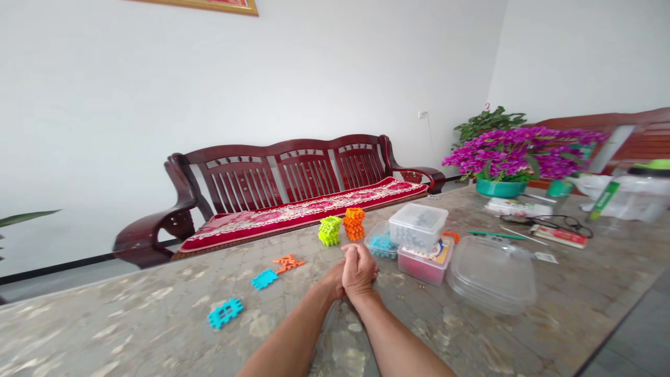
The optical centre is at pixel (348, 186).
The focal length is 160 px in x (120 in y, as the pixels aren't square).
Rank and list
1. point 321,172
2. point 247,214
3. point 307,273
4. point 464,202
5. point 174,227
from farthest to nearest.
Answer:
point 321,172
point 247,214
point 174,227
point 464,202
point 307,273

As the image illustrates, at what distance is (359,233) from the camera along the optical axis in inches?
22.01

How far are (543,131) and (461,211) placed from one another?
16.78 inches

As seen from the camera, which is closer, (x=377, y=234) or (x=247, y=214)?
(x=377, y=234)

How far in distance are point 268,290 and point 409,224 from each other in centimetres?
39.3

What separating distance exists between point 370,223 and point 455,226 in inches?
11.79

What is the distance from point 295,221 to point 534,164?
1.069m

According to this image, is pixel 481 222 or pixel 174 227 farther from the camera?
pixel 174 227

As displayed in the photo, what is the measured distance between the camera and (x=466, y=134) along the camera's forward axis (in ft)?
6.519

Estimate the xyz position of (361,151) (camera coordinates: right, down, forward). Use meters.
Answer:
(0.125, -0.441, 1.553)

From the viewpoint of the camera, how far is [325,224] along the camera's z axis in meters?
0.518

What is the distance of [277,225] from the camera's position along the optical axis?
926 mm

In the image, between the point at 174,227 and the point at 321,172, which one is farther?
the point at 321,172

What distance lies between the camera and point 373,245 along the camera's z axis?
17.99 inches

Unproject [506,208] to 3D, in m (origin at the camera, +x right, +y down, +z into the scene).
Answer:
(0.618, 0.113, 0.642)

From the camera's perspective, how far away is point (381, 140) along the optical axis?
61.71 inches

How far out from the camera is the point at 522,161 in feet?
1.883

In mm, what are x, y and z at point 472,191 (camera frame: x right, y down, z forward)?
(666, 34, 883)

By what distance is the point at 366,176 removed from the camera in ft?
5.146

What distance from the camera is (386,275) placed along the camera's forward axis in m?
0.402

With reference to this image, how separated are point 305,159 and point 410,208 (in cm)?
115.7

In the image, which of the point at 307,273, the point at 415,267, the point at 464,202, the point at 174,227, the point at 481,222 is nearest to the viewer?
the point at 415,267

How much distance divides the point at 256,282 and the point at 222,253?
0.766ft
